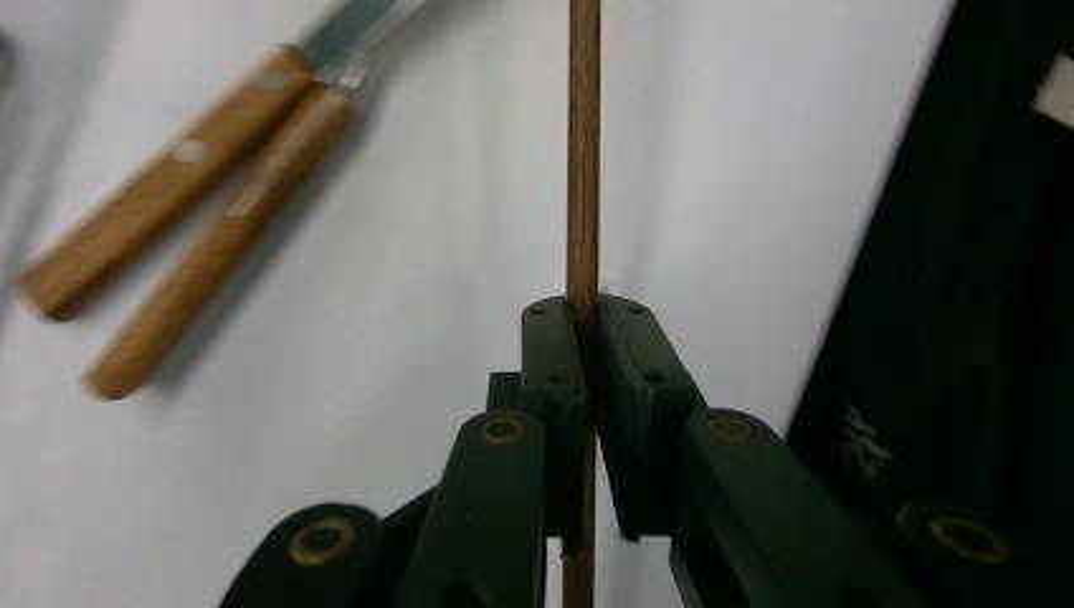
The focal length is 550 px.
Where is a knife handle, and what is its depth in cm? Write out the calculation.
Pixel: (165, 188)
Edges: (35, 304), (307, 64)
Apparent size = sqrt((307 - 35)^2 + (304 - 64)^2) = 363 px
True size: about 9.8 cm
Distance from the camera = focal length * true size / apparent size = 550 * 9.8 / 363 = 14.8 cm
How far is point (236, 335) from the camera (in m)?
0.154
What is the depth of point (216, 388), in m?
0.154
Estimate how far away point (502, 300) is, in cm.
15.1
